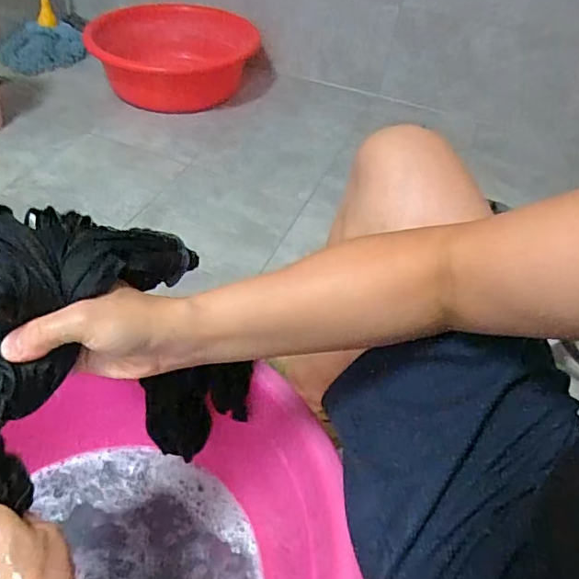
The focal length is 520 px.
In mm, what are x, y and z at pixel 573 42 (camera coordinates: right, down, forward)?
(693, -608, 1304)

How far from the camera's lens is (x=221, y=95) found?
1.410 metres

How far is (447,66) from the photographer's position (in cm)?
138.5

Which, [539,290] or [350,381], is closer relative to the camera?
[539,290]

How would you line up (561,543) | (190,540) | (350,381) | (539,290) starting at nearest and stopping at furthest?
1. (561,543)
2. (539,290)
3. (350,381)
4. (190,540)

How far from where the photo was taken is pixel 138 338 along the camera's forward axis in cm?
34.4

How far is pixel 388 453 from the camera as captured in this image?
436 mm

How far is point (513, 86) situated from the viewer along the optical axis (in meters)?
1.365

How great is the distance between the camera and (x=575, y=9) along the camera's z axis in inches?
50.01

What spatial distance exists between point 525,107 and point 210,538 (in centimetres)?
127.6

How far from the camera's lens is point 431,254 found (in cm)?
38.0

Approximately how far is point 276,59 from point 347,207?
44.96 inches

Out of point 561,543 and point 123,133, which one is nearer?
point 561,543

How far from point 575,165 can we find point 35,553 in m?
1.492

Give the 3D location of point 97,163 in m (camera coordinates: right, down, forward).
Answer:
(-0.453, -0.299, 1.187)

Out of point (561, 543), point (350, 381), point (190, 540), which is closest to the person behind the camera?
point (561, 543)

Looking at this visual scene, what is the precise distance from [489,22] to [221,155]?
74.6 centimetres

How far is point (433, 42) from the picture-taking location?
4.480 ft

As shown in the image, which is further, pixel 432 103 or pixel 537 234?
pixel 432 103

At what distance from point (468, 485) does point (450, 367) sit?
0.083 metres

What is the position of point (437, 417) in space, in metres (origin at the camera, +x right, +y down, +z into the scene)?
(0.110, 0.095, 0.417)

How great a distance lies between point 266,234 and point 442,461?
73.3cm

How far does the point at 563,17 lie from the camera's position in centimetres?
128.3
